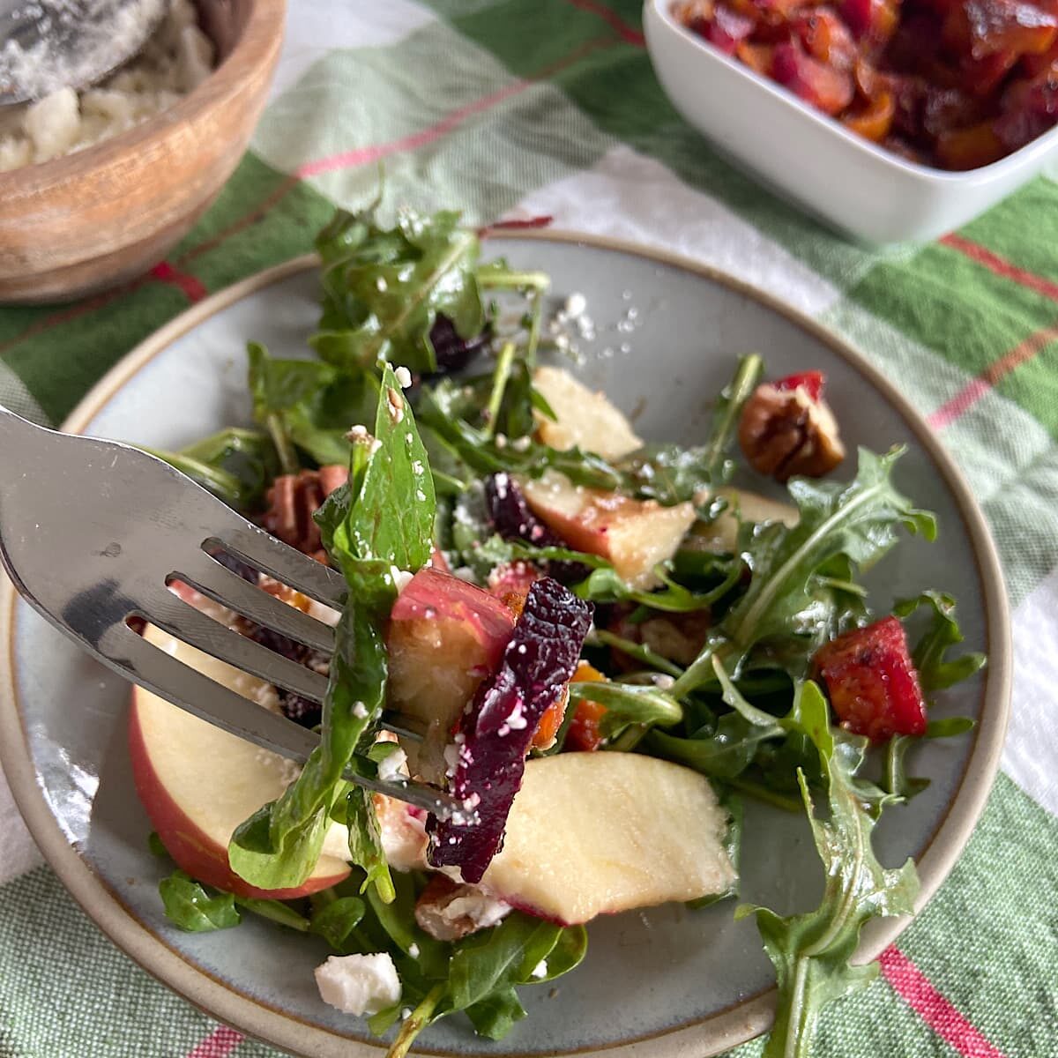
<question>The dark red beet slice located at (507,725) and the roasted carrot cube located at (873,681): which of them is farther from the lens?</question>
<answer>The roasted carrot cube.</answer>
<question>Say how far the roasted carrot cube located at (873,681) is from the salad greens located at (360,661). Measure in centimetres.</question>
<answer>10.8 centimetres.</answer>
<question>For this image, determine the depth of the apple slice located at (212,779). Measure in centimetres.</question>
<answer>27.7 centimetres.</answer>
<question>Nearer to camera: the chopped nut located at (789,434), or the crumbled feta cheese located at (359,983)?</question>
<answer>The crumbled feta cheese.</answer>
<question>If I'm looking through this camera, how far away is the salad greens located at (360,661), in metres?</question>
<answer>0.229 metres.</answer>
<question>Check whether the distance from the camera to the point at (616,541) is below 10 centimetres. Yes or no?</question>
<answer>No.</answer>
